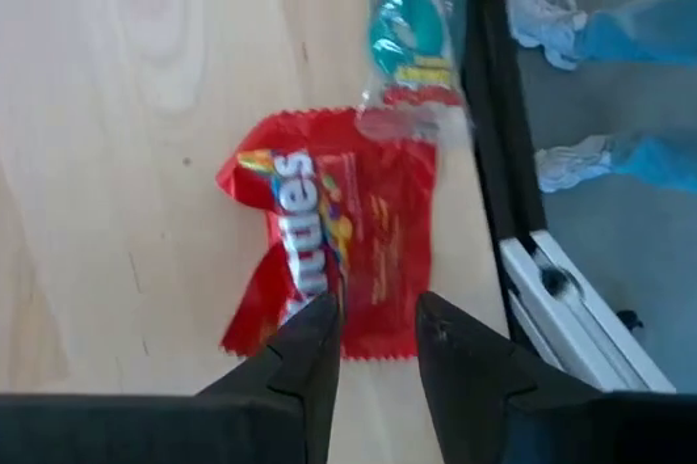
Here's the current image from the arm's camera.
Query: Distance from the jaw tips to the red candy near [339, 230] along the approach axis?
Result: 0.9 inches
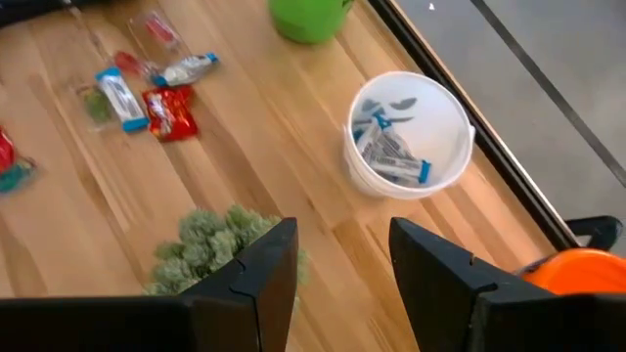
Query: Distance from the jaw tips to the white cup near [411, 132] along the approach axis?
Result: 13.7 inches
